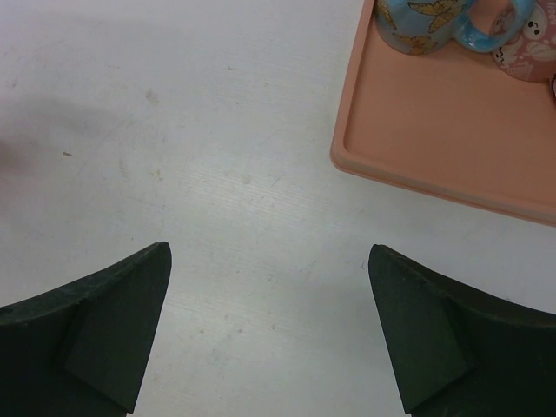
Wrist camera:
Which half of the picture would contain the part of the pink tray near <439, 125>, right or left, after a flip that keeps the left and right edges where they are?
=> right
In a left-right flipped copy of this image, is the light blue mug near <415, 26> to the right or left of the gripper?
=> left
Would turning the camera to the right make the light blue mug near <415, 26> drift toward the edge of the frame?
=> no
